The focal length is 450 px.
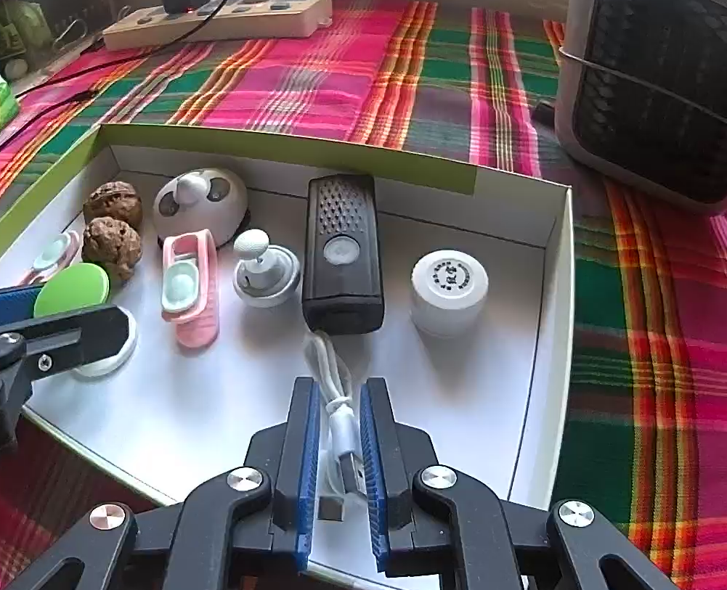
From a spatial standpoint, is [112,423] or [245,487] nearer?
[245,487]

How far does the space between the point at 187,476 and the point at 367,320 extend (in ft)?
0.262

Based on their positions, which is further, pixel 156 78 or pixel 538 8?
pixel 538 8

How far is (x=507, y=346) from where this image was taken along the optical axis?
0.154 m

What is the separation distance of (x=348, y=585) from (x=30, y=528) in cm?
12.3

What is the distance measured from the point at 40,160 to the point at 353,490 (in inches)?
12.26

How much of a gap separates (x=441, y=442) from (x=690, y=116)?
181 millimetres

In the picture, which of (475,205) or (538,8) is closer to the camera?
(475,205)

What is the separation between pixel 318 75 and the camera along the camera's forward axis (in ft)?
0.952

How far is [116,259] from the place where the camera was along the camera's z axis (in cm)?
16.1

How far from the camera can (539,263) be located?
0.176 metres

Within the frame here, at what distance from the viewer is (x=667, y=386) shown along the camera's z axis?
0.463 ft

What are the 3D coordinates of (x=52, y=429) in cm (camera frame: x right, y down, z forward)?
(-8.8, 4.0, 10.1)

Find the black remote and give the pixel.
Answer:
(342, 257)

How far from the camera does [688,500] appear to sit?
0.114 m

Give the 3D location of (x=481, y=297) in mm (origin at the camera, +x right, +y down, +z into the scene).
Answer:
(39, 1, 146)

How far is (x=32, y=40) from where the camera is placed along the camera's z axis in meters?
0.378

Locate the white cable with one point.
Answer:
(338, 417)

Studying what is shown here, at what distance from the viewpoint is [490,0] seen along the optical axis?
1.323 feet

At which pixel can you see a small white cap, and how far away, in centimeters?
(449,290), 14.8 centimeters
